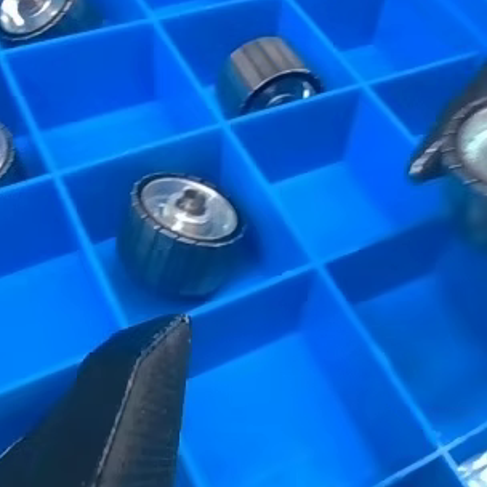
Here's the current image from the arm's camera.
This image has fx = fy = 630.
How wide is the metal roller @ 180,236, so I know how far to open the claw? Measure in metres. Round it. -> 0.03
